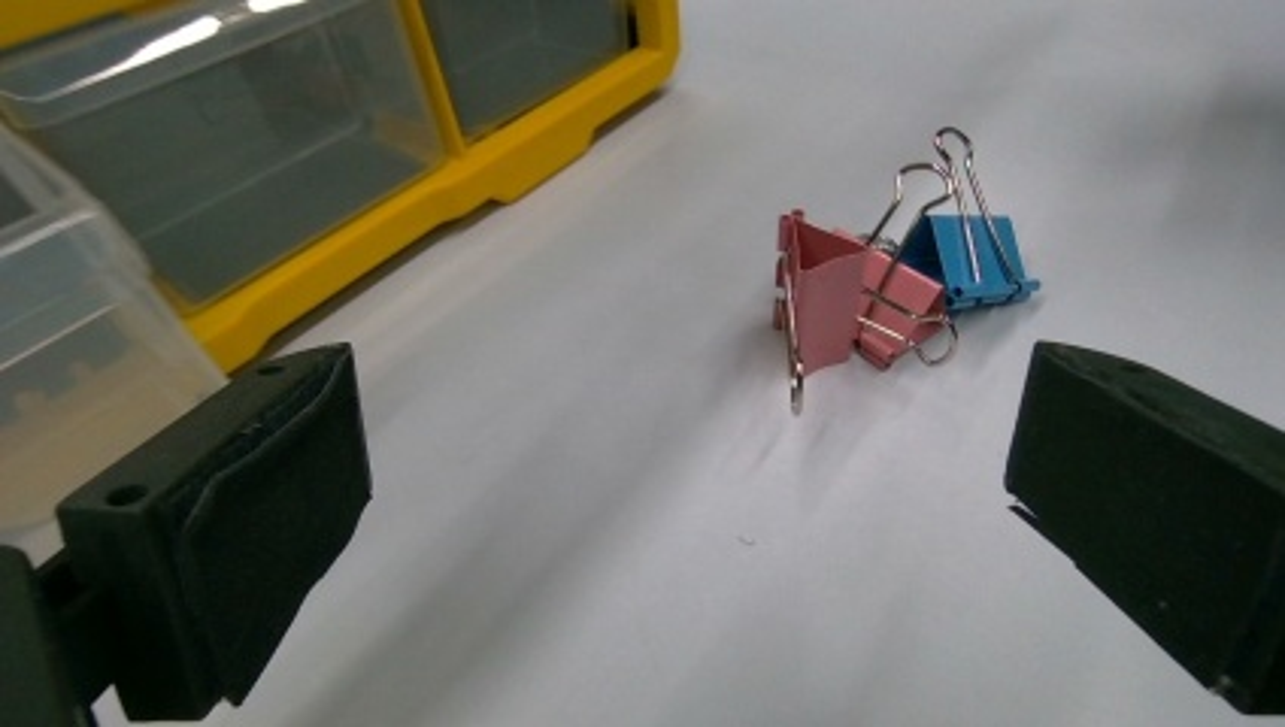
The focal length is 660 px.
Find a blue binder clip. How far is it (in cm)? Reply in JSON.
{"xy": [980, 271], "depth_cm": 19.7}
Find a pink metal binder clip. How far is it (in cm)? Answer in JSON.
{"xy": [862, 307], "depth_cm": 19.9}
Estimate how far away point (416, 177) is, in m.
0.256
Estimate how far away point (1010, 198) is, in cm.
25.1
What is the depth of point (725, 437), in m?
0.187
